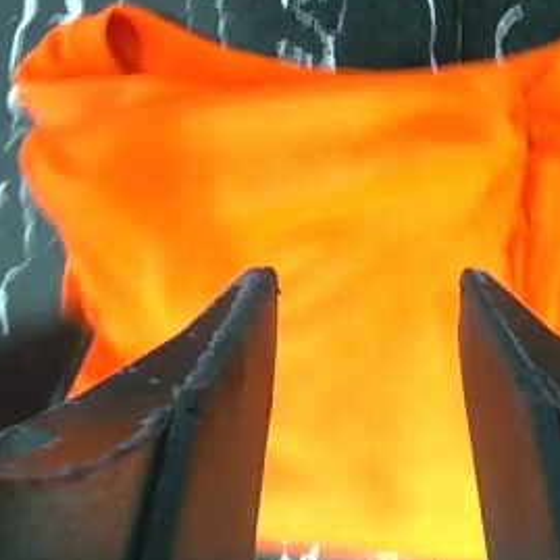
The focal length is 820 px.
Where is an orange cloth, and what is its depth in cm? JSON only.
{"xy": [186, 159], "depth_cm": 29.0}
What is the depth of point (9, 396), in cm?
18.6
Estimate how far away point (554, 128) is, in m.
0.269
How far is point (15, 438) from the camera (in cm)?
7.5
